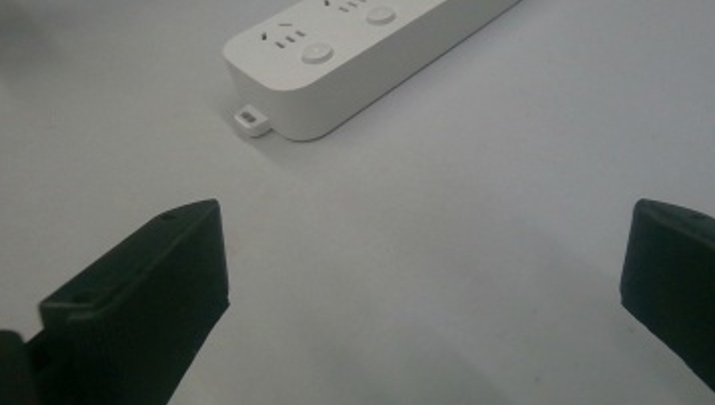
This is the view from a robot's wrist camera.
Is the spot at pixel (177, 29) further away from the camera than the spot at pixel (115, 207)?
Yes
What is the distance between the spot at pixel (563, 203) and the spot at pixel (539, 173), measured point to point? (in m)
0.018 m
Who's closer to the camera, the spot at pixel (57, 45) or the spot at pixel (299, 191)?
The spot at pixel (299, 191)
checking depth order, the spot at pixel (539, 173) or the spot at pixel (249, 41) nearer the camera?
The spot at pixel (539, 173)
